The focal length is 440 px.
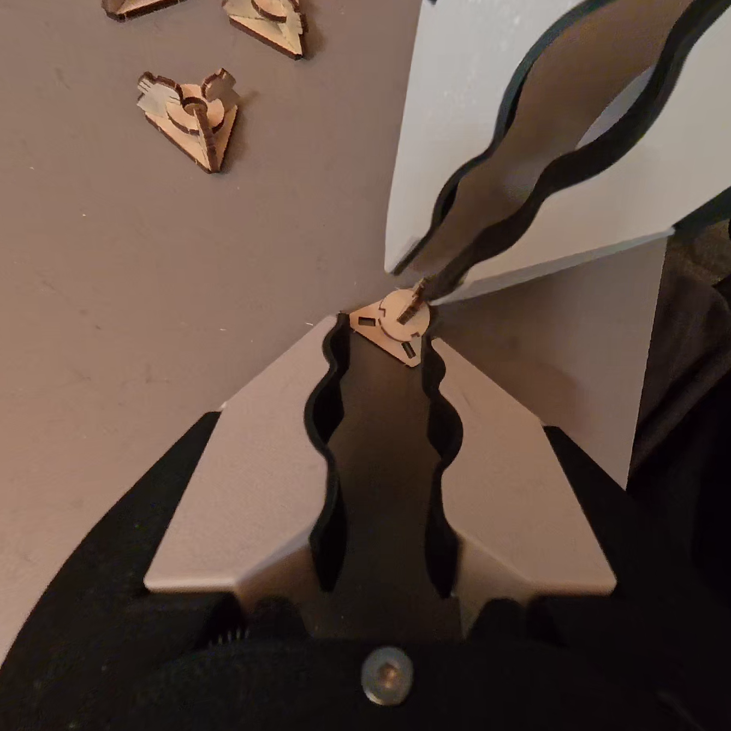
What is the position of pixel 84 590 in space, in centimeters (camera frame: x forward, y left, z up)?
(6.5, 3.9, -3.2)

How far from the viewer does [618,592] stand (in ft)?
0.20

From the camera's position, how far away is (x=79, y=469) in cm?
12.5

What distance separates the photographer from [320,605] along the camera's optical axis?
129 millimetres

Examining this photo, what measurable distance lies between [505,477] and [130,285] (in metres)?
0.12

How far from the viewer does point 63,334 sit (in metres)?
0.13

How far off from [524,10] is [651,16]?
26.0 centimetres

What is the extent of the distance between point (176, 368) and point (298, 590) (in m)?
0.09

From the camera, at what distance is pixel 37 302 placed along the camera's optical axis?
133 millimetres

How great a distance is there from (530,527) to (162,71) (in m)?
0.18

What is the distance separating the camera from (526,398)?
164mm

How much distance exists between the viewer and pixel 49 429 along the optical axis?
0.12 metres

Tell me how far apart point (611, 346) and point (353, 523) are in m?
0.13

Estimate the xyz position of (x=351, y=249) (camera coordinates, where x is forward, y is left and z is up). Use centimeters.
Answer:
(16.2, 0.4, 4.2)

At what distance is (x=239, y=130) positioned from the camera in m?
0.16

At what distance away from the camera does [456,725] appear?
4.5 cm

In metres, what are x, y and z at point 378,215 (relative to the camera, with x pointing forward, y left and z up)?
(0.168, -0.006, 0.057)

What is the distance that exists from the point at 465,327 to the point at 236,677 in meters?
0.14
